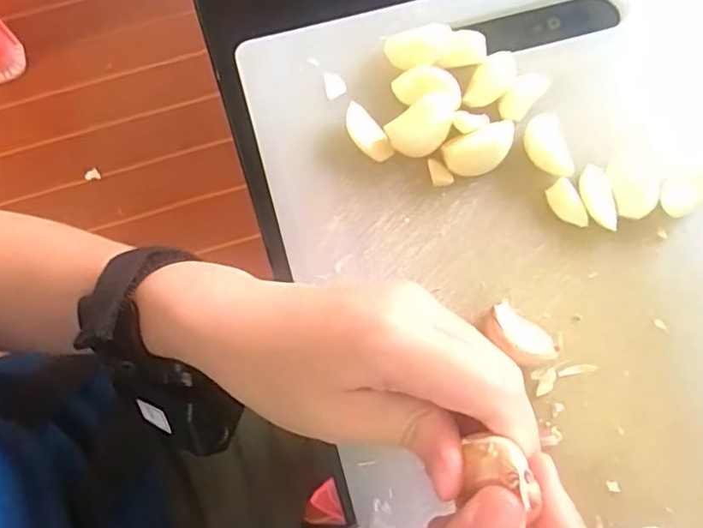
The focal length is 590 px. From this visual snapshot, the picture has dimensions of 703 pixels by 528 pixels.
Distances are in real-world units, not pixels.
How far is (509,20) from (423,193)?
0.375 ft

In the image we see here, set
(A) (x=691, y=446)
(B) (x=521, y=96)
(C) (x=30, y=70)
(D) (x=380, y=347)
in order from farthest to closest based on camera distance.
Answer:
(C) (x=30, y=70), (B) (x=521, y=96), (A) (x=691, y=446), (D) (x=380, y=347)

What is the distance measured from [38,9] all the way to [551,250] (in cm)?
128.8

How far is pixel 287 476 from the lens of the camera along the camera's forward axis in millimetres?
414

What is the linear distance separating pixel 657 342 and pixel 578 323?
34 mm

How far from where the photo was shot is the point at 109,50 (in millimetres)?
1160

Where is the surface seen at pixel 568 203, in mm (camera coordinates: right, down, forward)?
(98, -27, 273)

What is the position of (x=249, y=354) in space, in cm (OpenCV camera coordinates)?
(-3.7, 3.2, 20.9)

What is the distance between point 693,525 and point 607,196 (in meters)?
0.139

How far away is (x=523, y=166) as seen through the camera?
0.277 metres

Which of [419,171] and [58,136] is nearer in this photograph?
[419,171]

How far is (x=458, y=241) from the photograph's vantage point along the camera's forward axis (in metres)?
0.270

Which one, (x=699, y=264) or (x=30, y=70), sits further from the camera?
(x=30, y=70)

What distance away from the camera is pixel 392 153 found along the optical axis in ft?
0.908

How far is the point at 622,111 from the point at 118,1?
47.18 inches

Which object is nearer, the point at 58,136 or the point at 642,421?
the point at 642,421

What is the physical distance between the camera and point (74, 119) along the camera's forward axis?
45.24 inches

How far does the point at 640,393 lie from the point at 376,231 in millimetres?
131

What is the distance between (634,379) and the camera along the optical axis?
258 mm

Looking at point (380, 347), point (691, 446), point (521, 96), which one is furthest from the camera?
point (521, 96)

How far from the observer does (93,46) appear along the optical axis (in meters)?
1.166

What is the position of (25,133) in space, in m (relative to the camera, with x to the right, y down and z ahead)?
(-0.658, -0.263, 1.152)

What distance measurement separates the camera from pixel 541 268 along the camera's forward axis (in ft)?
0.881
